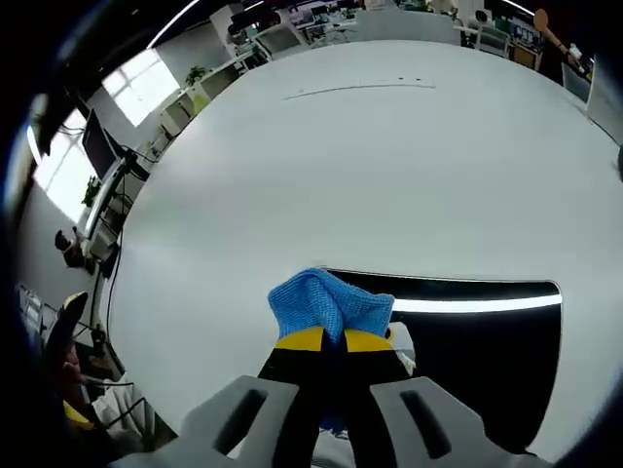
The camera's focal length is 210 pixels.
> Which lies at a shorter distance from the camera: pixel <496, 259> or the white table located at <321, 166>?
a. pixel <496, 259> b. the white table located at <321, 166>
a
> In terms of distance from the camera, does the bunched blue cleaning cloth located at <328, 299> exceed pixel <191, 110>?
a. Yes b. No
b
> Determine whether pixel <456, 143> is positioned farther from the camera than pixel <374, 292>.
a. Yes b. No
a
